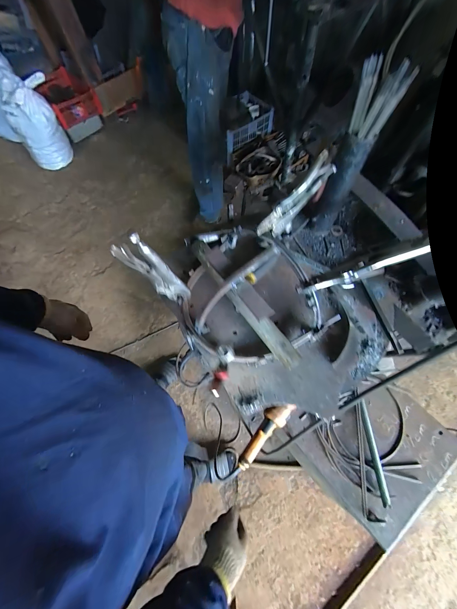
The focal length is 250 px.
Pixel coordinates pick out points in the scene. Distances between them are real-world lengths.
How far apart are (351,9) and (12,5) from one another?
2108 millimetres

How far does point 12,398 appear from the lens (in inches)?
7.42

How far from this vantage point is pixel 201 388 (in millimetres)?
1174

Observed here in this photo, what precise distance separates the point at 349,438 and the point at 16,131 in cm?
259.2

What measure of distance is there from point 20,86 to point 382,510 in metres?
2.58

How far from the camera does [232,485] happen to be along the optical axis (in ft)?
3.40

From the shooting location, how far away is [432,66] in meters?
0.55

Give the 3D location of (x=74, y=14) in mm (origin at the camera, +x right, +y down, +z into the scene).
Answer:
(-925, -1744, 1509)

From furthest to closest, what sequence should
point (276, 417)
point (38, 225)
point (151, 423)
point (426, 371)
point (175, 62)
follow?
1. point (38, 225)
2. point (426, 371)
3. point (175, 62)
4. point (276, 417)
5. point (151, 423)

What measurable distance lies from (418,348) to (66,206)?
2050mm

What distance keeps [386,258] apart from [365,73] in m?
0.27

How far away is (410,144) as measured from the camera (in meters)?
0.53

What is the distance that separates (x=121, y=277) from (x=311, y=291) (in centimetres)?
131.6

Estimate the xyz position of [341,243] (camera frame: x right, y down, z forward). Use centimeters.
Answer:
(25.6, -14.0, 57.2)

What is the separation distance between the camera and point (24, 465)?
0.18m

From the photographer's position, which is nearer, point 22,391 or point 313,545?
point 22,391

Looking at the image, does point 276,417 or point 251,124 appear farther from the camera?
point 251,124

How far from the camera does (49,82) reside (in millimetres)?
1717

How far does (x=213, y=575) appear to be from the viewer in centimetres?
37.2

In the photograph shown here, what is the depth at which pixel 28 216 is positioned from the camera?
1.65 metres

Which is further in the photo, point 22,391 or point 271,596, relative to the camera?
point 271,596

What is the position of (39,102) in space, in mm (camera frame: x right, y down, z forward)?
(-1174, -1259, 1561)

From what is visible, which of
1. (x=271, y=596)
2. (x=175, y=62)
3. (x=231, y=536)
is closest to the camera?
(x=231, y=536)
